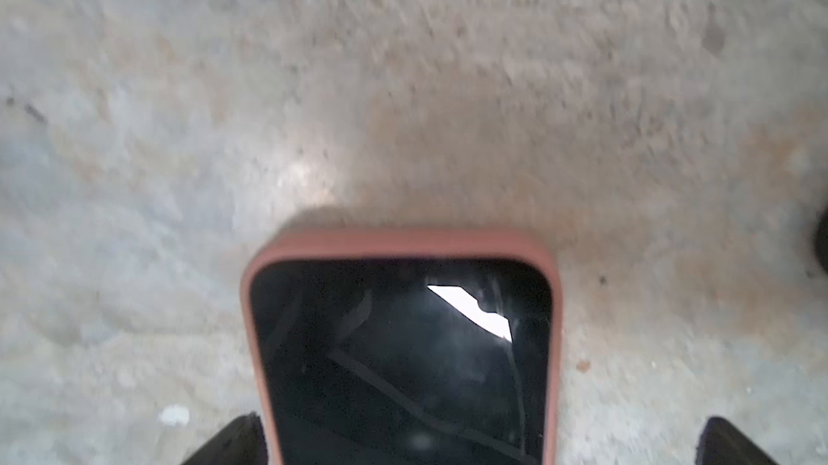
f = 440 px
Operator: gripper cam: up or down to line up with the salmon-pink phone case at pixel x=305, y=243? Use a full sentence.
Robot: To be aimed dead at the salmon-pink phone case at pixel x=305, y=243, I should move in my camera view up.
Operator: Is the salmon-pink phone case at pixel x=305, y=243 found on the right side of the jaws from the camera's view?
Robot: nope
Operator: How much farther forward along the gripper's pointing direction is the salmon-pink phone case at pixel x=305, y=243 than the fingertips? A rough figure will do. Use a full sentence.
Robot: The approach-axis offset between the TCP and the salmon-pink phone case at pixel x=305, y=243 is 1 inch.
